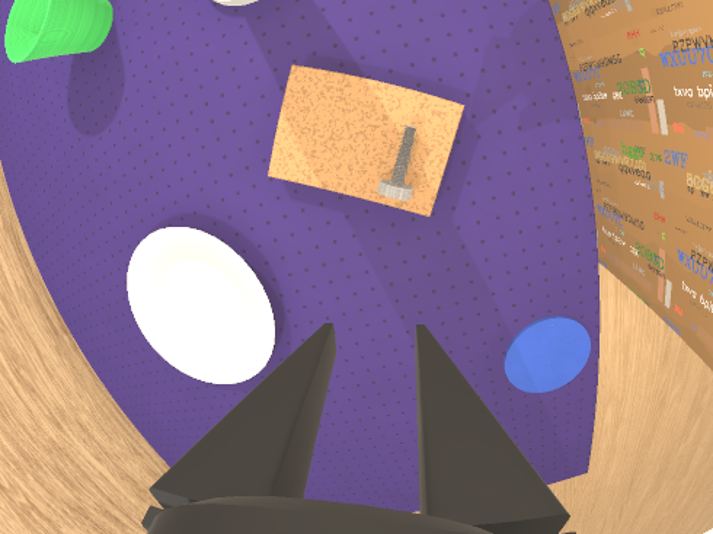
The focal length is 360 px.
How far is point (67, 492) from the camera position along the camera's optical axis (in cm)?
31.3

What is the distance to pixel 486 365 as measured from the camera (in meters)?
0.334

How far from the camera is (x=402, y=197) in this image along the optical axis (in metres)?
0.236

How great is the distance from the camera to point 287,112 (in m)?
0.246

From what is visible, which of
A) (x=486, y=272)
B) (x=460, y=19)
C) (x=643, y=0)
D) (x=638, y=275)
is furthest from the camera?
(x=638, y=275)

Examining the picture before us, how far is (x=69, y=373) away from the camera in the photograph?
0.400 m

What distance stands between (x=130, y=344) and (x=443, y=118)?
440 millimetres

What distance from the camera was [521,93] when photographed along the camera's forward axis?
9.29 inches

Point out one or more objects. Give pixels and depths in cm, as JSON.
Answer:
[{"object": "box", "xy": [361, 136], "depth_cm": 24.6}, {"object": "coaster", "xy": [547, 354], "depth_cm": 31.5}, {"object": "bolt", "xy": [399, 172], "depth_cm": 23.6}, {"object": "plate", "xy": [200, 306], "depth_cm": 34.8}]

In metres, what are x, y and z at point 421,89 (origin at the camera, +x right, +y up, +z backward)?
(0.046, 0.137, -0.248)

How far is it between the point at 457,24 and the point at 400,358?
30.5 cm

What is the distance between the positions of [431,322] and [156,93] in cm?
34.0

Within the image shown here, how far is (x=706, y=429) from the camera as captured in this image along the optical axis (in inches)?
45.75

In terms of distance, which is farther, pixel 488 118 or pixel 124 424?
pixel 124 424

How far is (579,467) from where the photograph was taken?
1.263ft

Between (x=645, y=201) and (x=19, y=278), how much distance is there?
1.144m

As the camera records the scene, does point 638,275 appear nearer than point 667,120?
No

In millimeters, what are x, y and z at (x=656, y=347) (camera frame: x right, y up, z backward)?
(1179, -306, -1027)
